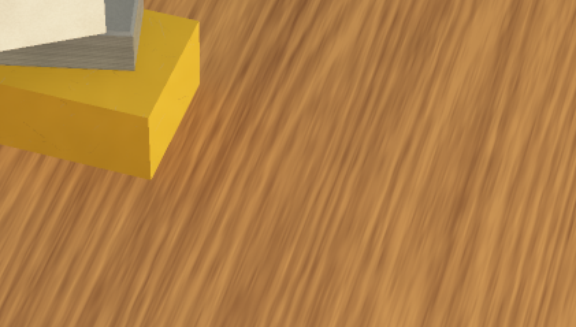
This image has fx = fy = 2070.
**I'd like to know the distance between the surface at (x=173, y=93) and the block at (x=54, y=97).**
My estimate is 43 millimeters.

**Depth estimate for the block at (x=54, y=97), please.**
703 millimeters, roughly.

**what is distance of the surface at (x=116, y=88) to the camera**
Close to 706 millimeters.

**depth of the surface at (x=173, y=93)**
Around 720 millimeters.

